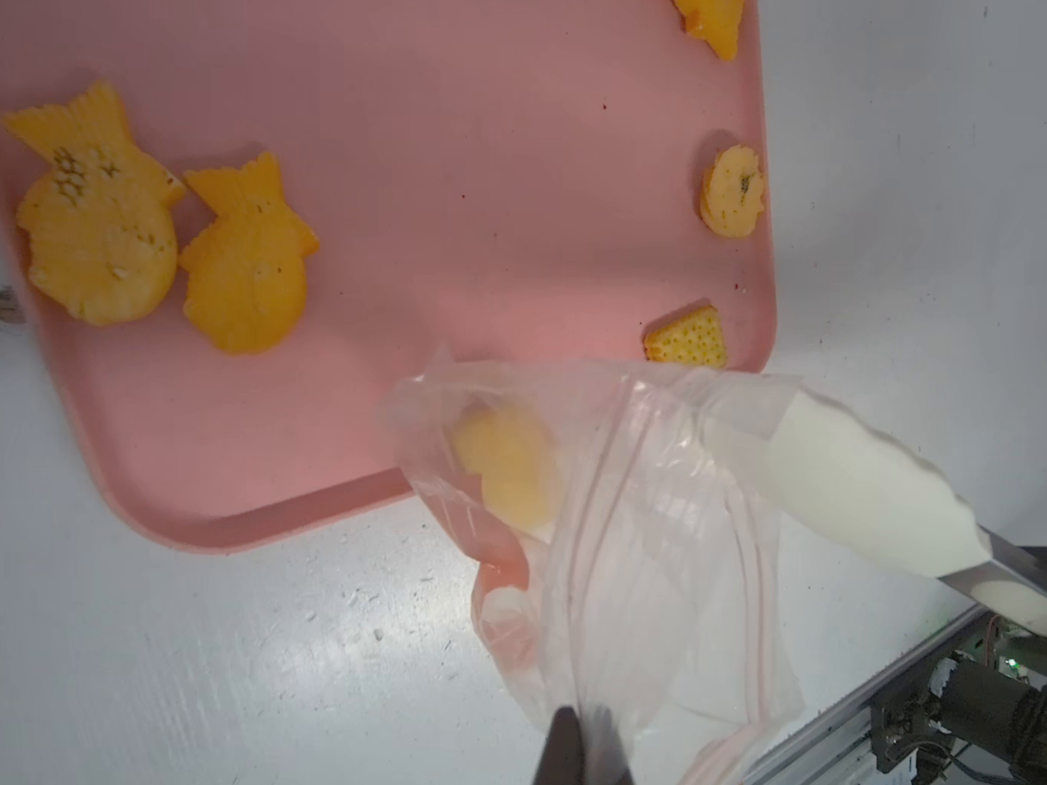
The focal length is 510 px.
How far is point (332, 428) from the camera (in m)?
0.203
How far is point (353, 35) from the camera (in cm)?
18.7
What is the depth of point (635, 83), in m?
0.245
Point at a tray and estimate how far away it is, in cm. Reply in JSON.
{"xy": [417, 144], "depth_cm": 20.3}
